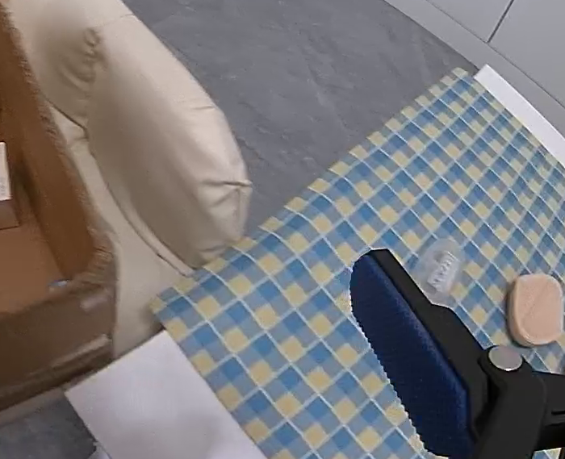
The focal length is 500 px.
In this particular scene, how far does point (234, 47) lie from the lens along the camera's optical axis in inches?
42.82

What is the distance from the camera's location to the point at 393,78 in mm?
1163

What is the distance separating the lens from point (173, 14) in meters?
1.094

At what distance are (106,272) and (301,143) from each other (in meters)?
0.876

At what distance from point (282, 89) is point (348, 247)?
751mm

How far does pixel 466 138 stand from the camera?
18.58 inches

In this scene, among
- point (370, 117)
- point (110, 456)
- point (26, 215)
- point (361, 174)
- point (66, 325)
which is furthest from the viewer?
point (370, 117)

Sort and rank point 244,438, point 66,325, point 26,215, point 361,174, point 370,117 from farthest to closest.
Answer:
point 370,117, point 361,174, point 26,215, point 244,438, point 66,325

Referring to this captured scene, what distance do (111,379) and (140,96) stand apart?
195 millimetres

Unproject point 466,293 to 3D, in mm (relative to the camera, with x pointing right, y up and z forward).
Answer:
(155, -59, 394)

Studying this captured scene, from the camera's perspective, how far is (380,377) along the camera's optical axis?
0.346m

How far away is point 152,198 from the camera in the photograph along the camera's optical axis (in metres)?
0.365

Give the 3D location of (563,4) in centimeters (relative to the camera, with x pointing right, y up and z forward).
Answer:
(71.9, 46.8, 98.0)

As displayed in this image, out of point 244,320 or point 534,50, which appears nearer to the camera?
point 244,320

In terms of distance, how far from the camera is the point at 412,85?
3.823 feet

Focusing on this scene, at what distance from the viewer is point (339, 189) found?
1.331 feet

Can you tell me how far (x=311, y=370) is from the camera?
33.7cm

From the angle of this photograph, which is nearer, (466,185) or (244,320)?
(244,320)

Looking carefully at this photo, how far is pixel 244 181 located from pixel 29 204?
0.184 m

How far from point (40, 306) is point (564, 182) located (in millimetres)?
515

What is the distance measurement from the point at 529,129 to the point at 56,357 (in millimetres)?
508

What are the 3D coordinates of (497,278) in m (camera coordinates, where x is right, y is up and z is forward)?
(0.190, -0.051, 0.408)

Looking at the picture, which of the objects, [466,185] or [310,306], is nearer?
[310,306]
